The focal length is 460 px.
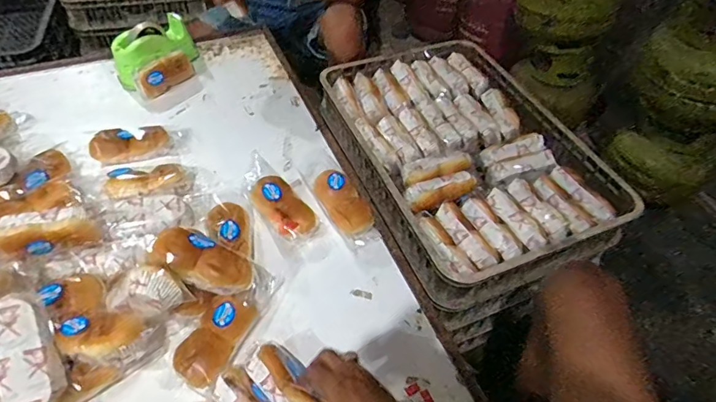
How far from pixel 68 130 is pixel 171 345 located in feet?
1.81

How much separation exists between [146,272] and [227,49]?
30.45 inches

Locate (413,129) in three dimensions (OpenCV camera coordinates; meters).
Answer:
(0.112, -0.144, 0.918)

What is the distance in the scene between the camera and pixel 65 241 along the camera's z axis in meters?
0.70

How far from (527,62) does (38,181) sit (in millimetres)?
1177

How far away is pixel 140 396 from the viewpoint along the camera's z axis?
0.61 m

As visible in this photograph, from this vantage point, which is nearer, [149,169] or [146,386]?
[146,386]

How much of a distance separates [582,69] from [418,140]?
0.44m

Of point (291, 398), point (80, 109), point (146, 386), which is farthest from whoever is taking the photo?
point (80, 109)

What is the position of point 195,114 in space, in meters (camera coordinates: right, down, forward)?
(-0.363, -0.192, 1.016)

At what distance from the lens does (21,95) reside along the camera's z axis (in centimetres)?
104.3

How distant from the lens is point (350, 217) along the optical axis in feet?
2.60

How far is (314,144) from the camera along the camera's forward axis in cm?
93.2

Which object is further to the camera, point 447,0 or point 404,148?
point 447,0

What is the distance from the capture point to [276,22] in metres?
1.25

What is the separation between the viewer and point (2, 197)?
819 millimetres

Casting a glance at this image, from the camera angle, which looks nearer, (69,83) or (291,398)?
(291,398)

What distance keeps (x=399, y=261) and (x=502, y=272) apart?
0.557ft

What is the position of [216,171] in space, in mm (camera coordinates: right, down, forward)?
(-283, -58, 909)

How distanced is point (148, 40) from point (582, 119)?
1.07m

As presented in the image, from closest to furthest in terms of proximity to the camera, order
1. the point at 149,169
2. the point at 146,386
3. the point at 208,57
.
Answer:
1. the point at 146,386
2. the point at 149,169
3. the point at 208,57

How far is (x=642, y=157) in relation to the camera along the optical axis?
989mm

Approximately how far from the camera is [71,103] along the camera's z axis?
1.02 m
